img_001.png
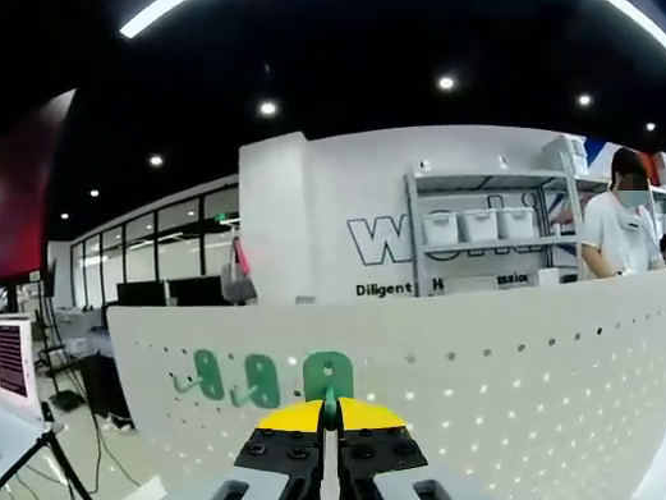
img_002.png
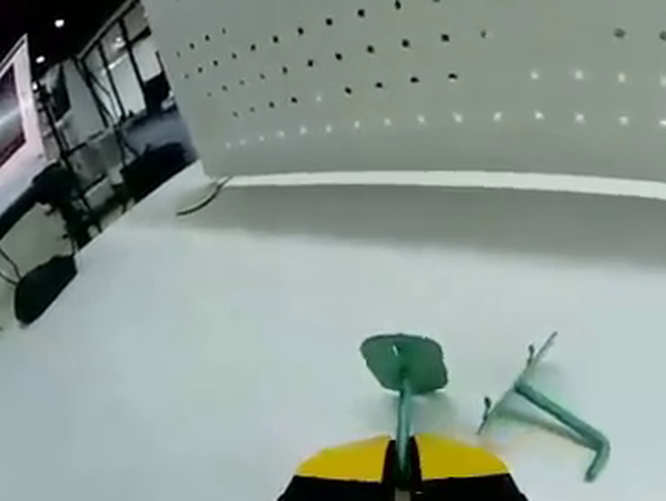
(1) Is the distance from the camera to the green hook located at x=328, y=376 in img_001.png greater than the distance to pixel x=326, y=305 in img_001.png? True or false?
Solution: False.
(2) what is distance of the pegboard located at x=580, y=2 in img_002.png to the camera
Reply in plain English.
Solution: The pegboard located at x=580, y=2 in img_002.png sits about 0.5 feet away.
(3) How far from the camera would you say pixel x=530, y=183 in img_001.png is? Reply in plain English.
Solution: Estimated at 6.6 feet.
